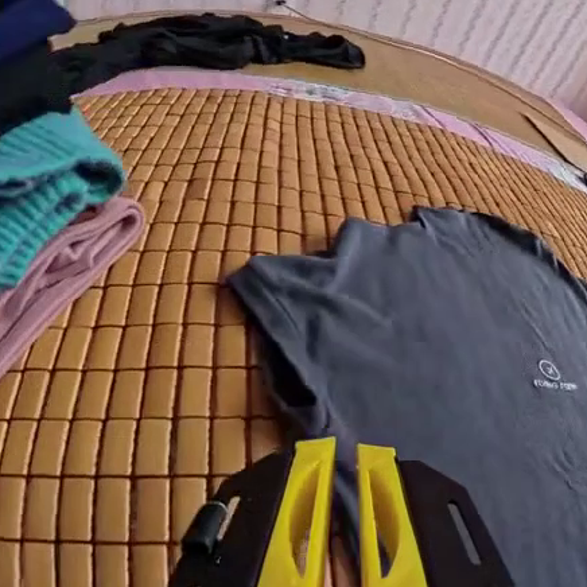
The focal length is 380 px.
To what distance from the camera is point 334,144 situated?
1.705 feet

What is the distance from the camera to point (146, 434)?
0.695ft

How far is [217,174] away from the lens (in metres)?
0.409

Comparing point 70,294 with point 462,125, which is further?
point 462,125

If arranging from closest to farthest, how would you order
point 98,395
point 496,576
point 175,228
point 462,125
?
1. point 496,576
2. point 98,395
3. point 175,228
4. point 462,125

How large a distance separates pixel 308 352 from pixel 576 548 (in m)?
0.258

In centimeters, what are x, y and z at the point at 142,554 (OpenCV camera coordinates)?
(-8.9, 13.0, 16.3)

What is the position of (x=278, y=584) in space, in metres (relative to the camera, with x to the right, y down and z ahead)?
(-0.005, 0.056, 0.060)

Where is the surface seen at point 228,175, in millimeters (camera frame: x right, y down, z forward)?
(-69, -127, 409)

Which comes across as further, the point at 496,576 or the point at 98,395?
the point at 98,395

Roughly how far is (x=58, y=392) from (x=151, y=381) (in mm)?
65

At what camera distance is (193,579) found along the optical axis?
0.204 ft

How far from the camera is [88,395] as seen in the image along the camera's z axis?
0.228 m

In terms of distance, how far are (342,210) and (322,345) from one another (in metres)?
0.185

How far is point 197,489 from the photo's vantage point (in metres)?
0.192

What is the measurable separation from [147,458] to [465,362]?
24.8 centimetres

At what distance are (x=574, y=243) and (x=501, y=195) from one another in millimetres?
136

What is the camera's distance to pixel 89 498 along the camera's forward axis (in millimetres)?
181

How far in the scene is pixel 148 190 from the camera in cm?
38.3

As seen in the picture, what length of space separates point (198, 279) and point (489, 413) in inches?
9.85

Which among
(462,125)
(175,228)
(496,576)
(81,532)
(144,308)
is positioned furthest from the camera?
(462,125)

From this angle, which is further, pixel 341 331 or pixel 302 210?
pixel 302 210

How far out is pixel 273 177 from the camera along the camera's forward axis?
0.424 metres
